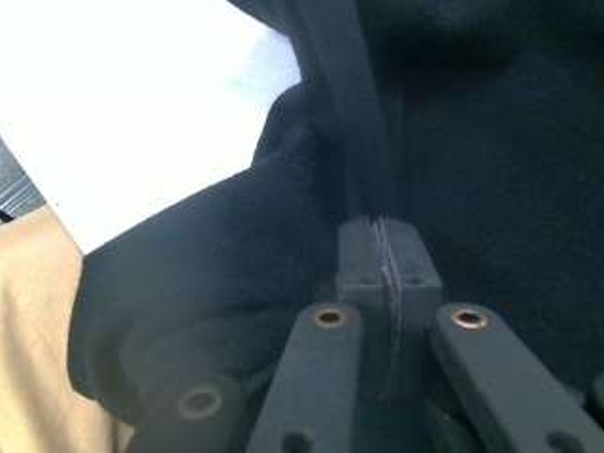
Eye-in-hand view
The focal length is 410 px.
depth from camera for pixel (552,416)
4.8 cm, roughly.

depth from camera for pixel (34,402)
26.1 cm, roughly.

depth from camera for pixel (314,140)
16.2 cm, roughly.

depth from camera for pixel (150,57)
21.7 cm, roughly.

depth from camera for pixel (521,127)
16.5 cm, roughly.

